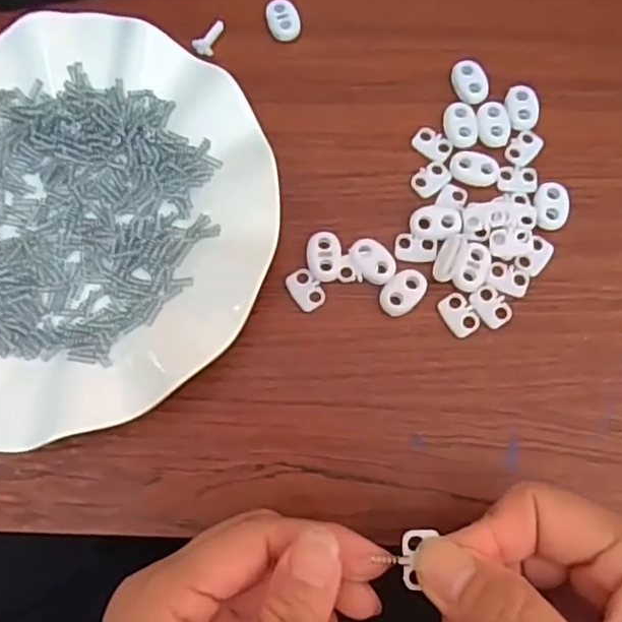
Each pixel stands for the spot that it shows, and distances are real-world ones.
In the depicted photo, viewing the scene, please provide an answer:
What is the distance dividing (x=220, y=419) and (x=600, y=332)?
0.168 meters

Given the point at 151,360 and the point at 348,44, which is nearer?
the point at 151,360

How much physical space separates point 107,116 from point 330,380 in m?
0.158

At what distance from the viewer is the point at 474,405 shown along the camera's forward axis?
271 millimetres

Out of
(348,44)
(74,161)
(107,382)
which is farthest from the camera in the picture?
(348,44)

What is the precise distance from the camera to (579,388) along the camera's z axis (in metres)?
0.272

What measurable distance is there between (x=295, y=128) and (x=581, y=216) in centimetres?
14.1

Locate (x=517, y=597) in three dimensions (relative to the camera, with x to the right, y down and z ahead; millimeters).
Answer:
(59, 81, 184)

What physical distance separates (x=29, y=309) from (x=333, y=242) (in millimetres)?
134

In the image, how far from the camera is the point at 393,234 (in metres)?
0.287

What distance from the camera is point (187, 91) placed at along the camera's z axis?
0.955ft

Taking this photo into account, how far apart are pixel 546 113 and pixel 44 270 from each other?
0.243 meters

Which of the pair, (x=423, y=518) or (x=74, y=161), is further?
(x=74, y=161)

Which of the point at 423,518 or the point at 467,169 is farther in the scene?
the point at 467,169

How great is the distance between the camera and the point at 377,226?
0.290 m

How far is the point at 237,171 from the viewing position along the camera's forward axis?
280mm

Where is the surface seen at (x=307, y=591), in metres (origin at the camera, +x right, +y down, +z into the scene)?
(-0.001, 0.083, 0.193)

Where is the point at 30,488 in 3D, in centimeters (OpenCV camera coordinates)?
(-11.4, 7.2, 26.3)

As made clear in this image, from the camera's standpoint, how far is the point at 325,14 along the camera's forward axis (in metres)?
0.324

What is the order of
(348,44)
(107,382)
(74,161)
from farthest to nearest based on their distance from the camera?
(348,44) → (74,161) → (107,382)

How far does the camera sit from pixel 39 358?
0.267 metres

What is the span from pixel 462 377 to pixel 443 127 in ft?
0.391

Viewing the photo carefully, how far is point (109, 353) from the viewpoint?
0.871ft
